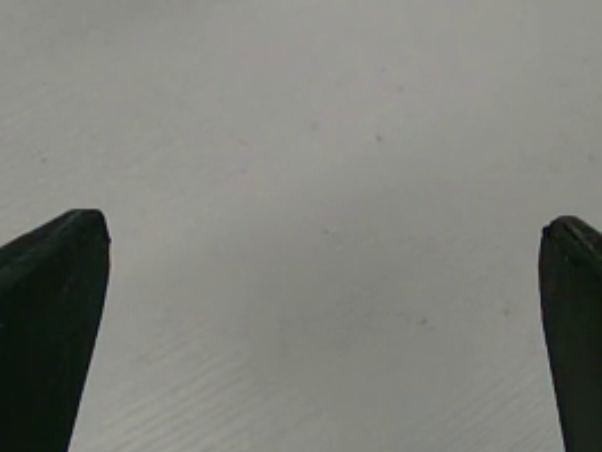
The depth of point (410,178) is 335 mm.
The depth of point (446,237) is 342 mm.
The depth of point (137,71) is 303 mm.
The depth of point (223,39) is 309 mm.
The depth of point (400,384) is 346 mm.
